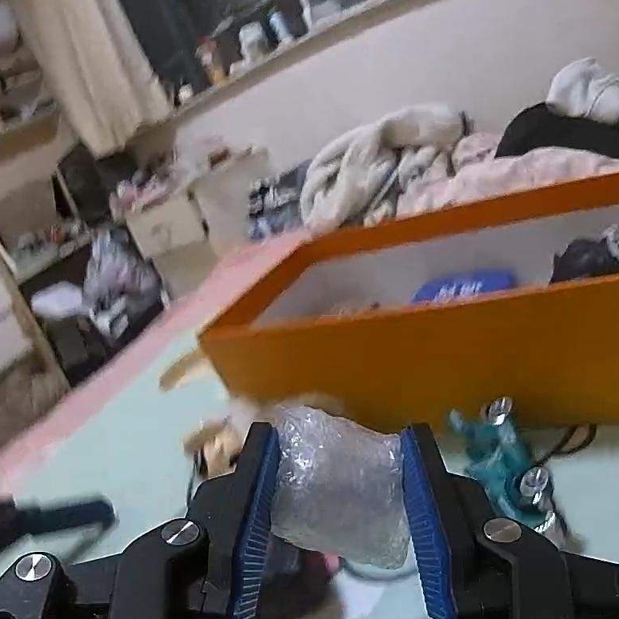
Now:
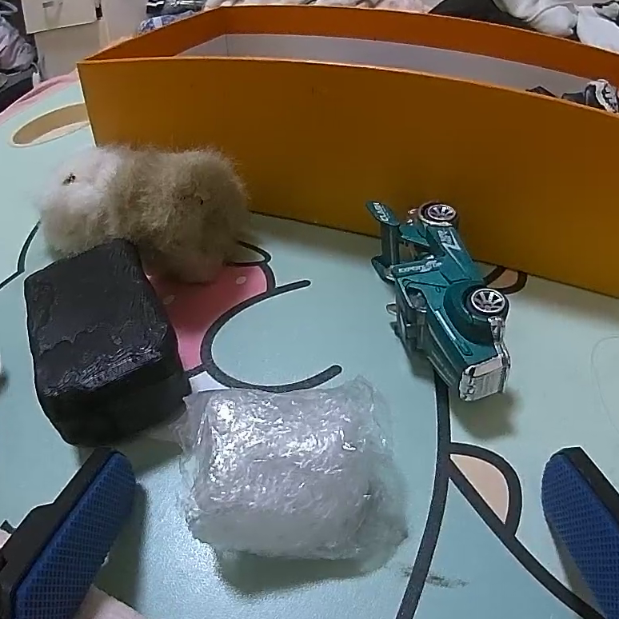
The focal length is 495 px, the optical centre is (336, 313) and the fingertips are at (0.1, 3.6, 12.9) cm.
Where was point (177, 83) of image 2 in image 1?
[279, 345]
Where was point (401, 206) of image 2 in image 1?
[473, 408]
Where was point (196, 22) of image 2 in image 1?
[286, 264]
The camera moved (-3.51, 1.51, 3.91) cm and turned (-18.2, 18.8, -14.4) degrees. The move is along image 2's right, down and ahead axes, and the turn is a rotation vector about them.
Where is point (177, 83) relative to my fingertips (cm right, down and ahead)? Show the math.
Match in image 1: (279, 345)
Lens distortion: too large to triangulate
Depth by eye ~ 16.1 cm
Right of the camera ~ -5.9 cm
Down from the camera ~ -8.5 cm
From the fingertips = (right, down, depth) - fingertips = (-5.9, -8.5, 16.1) - (0.1, 3.6, 12.9) = (-6.0, -12.1, 3.2) cm
Is that point where the fingertips would close? no
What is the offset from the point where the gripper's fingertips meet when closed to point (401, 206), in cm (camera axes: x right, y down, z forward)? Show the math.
Match in image 1: (473, 408)
Lens distortion: small
Without the rotation = (473, 408) rotated by (18.2, -18.8, 14.4) degrees = (300, 259)
Disparity in x = 300 - 401 = -101 px
Pixels from centre = 300 - 336 = -36 px
Depth = (focal length * move right - pixels from centre * move ahead) / disparity = (495 * (-3.51) - (-36) * 3.91) / (-101) = (-1737.45 - (-140.76)) / (-101) = -1596.69 / (-101) = 15.8 cm
Right of the camera = (x - centre x) * depth / focal length = (401 - 336) * 15.8 / 495 = 2.1 cm
Down from the camera = (y - centre y) * depth / focal length = (206 - 313) * 15.8 / 495 = -3.4 cm
From the fingertips = (right, down, depth) - fingertips = (2.1, -3.4, 15.8) - (0.1, 3.6, 12.9) = (2.0, -7.0, 2.9) cm
Is that point where the fingertips would close? no
